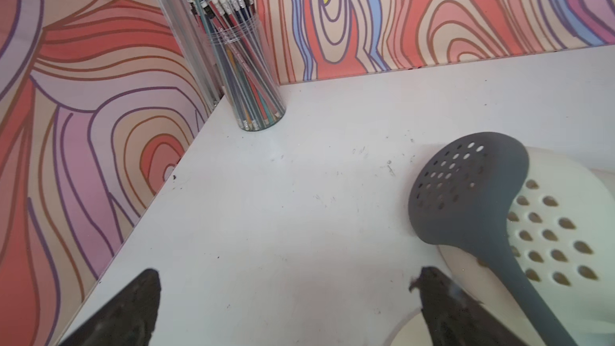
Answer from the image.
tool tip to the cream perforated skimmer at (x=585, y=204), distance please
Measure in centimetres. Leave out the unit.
18.4

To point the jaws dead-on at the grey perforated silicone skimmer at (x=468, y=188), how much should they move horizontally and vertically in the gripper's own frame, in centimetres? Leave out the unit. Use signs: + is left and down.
(-13.1, 3.3)

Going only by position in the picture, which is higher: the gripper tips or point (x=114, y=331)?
The gripper tips

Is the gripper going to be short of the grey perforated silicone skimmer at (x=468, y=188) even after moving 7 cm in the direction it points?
Yes

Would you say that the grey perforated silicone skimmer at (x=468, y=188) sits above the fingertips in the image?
Yes

